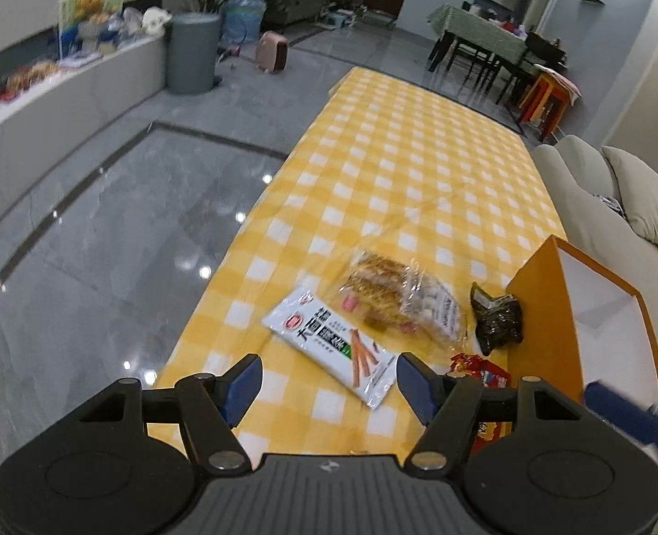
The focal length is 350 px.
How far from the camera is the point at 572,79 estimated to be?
7.274ft

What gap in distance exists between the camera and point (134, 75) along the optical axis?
3.956 ft

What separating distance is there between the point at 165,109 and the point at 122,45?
39.8 centimetres

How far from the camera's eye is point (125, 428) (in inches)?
2.41

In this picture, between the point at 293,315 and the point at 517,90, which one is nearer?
the point at 293,315

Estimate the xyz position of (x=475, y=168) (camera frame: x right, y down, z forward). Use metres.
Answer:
(0.319, -0.217, 0.684)

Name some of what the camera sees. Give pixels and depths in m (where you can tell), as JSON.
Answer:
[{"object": "red wrapper", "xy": [482, 369]}, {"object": "yellow-and-white checked cloth", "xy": [402, 169], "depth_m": 0.591}, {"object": "dark crinkled packet", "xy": [496, 316], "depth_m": 0.384}]

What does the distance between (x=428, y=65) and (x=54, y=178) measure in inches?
133.91

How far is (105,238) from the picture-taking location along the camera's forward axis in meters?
0.830

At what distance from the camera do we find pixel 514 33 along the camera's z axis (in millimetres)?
2444

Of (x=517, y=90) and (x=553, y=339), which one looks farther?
(x=517, y=90)

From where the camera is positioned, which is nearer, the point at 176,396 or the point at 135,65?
the point at 176,396

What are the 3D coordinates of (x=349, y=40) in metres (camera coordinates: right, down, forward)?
(0.204, -2.307, 2.962)

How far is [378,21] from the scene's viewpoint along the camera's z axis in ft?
13.705

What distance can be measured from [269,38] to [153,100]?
78.7 centimetres

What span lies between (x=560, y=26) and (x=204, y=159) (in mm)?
4010

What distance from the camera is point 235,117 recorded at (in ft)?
4.551

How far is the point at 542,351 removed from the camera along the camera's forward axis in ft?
1.029
